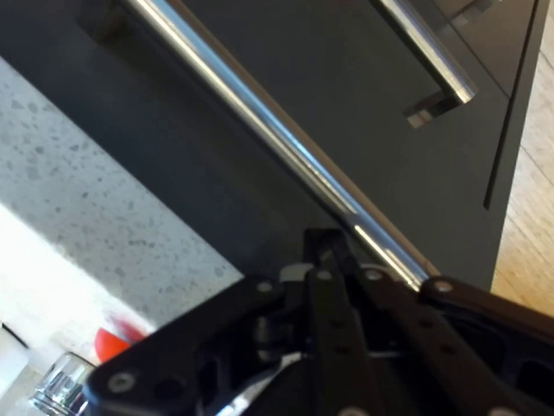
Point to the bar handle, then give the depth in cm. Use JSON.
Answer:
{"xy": [288, 143], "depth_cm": 13.4}

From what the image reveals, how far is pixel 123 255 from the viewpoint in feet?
0.436

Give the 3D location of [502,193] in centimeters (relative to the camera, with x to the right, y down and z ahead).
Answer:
(17.0, -1.1, 33.5)

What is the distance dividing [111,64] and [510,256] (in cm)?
121.4

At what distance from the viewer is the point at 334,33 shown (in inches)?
10.29

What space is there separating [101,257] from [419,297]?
3.77 inches

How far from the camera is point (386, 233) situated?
152 millimetres

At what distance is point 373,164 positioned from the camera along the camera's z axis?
25.2cm

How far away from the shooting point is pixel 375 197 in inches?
9.69

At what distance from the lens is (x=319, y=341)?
0.299 ft

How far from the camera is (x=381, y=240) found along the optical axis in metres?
0.152

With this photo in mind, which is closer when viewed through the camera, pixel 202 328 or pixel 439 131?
pixel 202 328

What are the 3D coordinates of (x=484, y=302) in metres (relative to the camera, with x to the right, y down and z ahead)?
(0.055, 0.025, 0.116)

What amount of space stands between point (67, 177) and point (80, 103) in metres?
0.038

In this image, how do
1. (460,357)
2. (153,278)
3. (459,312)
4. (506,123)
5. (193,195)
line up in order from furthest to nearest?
(506,123)
(193,195)
(153,278)
(459,312)
(460,357)

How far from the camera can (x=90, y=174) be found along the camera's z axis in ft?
0.437

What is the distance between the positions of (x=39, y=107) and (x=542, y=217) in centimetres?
114.2

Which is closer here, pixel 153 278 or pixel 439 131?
pixel 153 278
